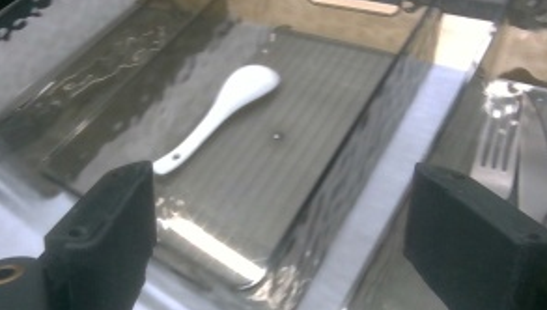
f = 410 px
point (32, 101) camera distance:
26.6 centimeters
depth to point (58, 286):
6.2 centimeters
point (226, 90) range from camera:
32.4 centimeters
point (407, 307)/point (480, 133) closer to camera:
point (407, 307)
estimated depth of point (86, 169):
25.3 centimeters
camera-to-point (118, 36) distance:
30.9 centimeters
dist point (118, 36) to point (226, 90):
9.4 centimeters
